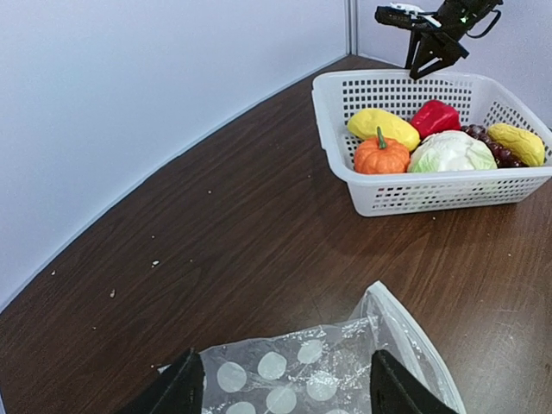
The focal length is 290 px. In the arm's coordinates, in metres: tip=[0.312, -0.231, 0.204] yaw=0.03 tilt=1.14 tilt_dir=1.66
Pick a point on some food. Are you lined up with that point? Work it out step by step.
Food: at (365, 122)
Spot straight below the gripper: (312, 402)
Gap right in the image: about 0.106 m
Gap up in the image: about 0.368 m
Image right, in the arm's axes = (cos(yaw), sin(yaw)) = (cos(0.03), sin(0.03)) = (1.000, 0.030)
Image up, in the arm's axes = (-sin(yaw), cos(yaw)) = (-0.030, 1.000)
Move = gap right * image right + gap up * image up = 0.106 * (1.000, 0.030) + 0.368 * (-0.030, 1.000) = (0.095, 0.371) m
Target = tip + move = (0.312, -0.231) + (0.095, 0.371) = (0.407, 0.140) m
Length of the move = sqrt(0.095^2 + 0.371^2) = 0.383 m
Lined up (within 0.02 m)? 0.383 >= 0.02, so no
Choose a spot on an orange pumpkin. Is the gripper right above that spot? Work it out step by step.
Orange pumpkin: at (380, 155)
Spot straight below the gripper: (312, 402)
Gap right in the image: about 0.106 m
Gap up in the image: about 0.272 m
Image right, in the arm's axes = (cos(yaw), sin(yaw)) = (cos(0.03), sin(0.03)) = (1.000, 0.030)
Image up, in the arm's axes = (-sin(yaw), cos(yaw)) = (-0.030, 1.000)
Move = gap right * image right + gap up * image up = 0.106 * (1.000, 0.030) + 0.272 * (-0.030, 1.000) = (0.098, 0.275) m
Target = tip + move = (0.312, -0.231) + (0.098, 0.275) = (0.410, 0.044) m
Length of the move = sqrt(0.098^2 + 0.275^2) = 0.292 m
Lined up (within 0.02 m)? 0.292 >= 0.02, so no
